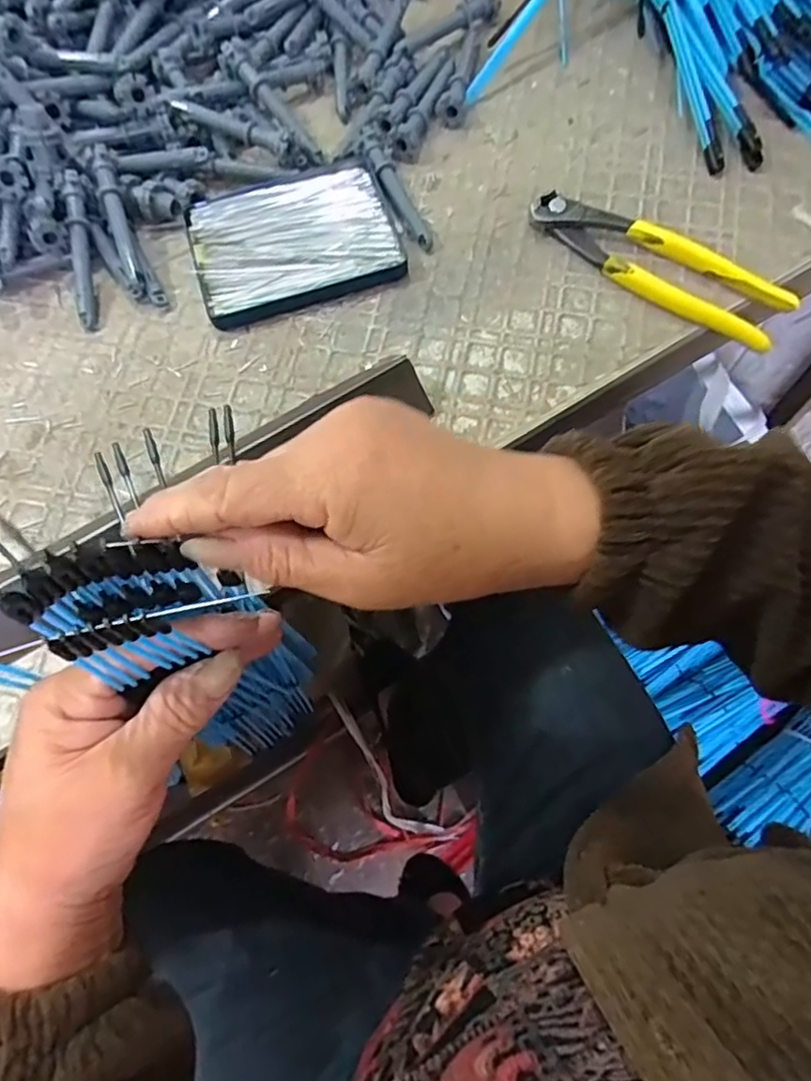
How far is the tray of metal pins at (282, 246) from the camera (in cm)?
41.5
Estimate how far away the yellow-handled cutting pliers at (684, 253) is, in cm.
39.0
